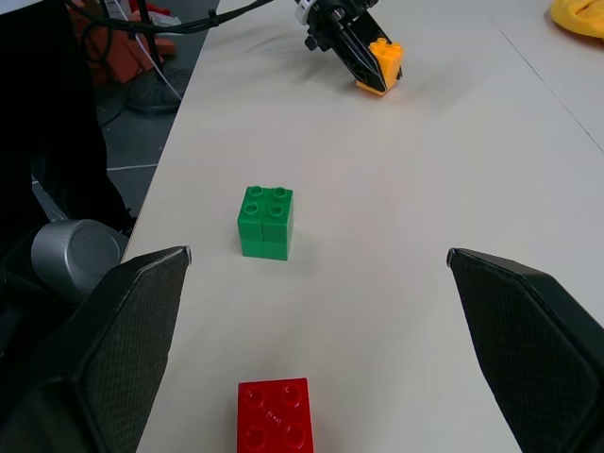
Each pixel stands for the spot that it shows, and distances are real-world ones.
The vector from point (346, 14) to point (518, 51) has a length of 23.8 cm.
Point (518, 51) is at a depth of 42.6 cm.
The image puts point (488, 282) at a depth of 8.2 cm.
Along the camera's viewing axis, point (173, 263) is 9.0 cm out.
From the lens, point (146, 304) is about 7.3 cm away.
